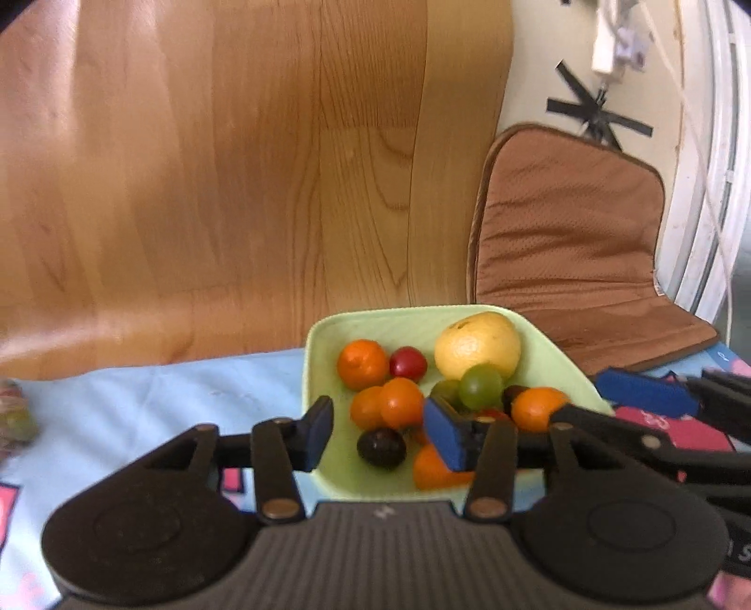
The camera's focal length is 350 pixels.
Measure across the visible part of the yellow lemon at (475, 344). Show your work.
Real size: about 6.3 cm
Opposite edges: (435, 344), (521, 346)
Apparent size = sqrt((521 - 435)^2 + (346 - 344)^2) = 86 px
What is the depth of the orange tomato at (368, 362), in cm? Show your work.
Real size: about 3.8 cm
Opposite edges: (337, 371), (387, 357)
Apparent size = sqrt((387 - 337)^2 + (371 - 357)^2) = 52 px
Distance from the camera = focal length * real size / apparent size = 350 * 3.8 / 52 = 25.6 cm
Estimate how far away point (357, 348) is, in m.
0.26
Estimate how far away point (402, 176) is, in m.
0.31
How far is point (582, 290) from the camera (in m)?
0.41
